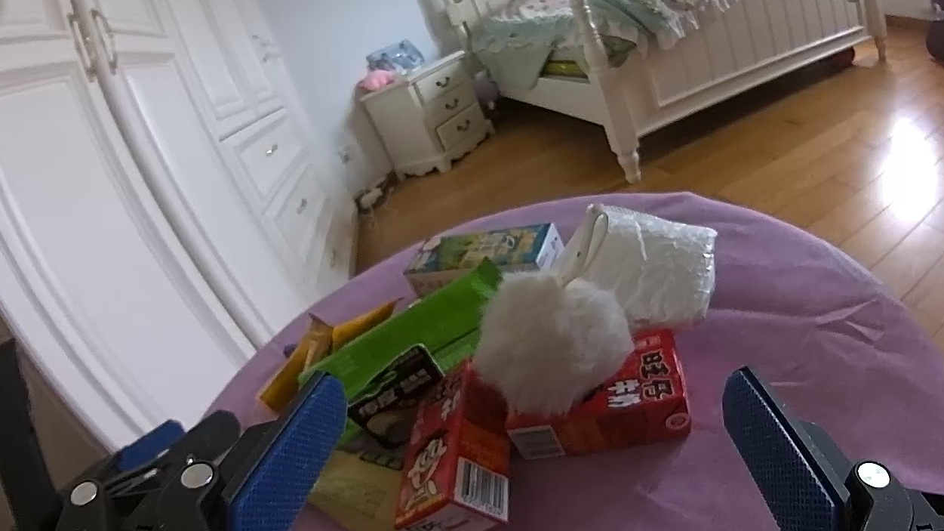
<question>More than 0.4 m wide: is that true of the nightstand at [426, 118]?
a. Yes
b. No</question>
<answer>a</answer>
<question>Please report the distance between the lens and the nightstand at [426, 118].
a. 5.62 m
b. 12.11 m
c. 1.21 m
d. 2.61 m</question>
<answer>d</answer>
